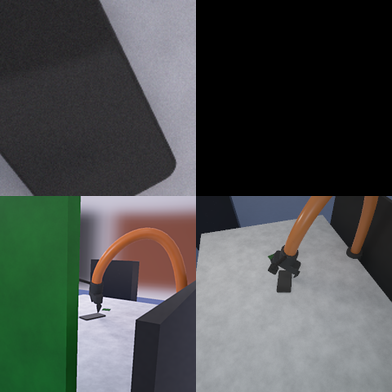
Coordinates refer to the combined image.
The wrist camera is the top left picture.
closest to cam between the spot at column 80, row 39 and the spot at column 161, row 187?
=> The spot at column 80, row 39, it seems.
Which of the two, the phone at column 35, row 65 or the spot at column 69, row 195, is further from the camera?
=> The spot at column 69, row 195 is deeper.
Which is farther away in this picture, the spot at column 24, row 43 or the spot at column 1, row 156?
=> Looks like the spot at column 1, row 156.
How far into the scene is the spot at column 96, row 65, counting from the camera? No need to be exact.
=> Its depth is about 20 centimetres.
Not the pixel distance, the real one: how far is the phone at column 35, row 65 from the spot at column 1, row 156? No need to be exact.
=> About 5 centimetres apart.
